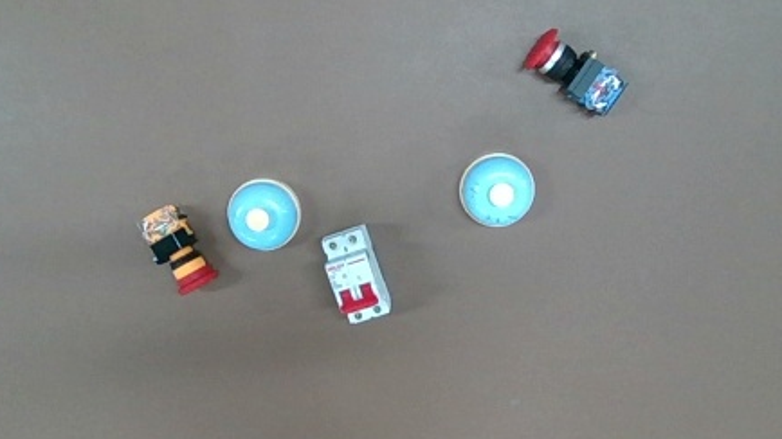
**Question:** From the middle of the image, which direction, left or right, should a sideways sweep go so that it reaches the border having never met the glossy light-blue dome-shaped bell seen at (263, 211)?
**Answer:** right

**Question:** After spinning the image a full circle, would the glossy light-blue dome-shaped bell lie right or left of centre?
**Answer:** left

